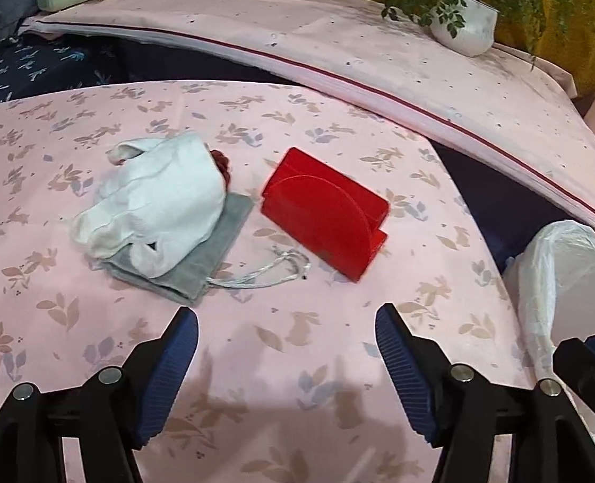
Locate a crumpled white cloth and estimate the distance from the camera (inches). (161, 202), 7 inches
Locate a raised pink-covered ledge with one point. (336, 37)
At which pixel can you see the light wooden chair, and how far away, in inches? There isn't a light wooden chair in this view.
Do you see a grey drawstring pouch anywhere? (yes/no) Yes.
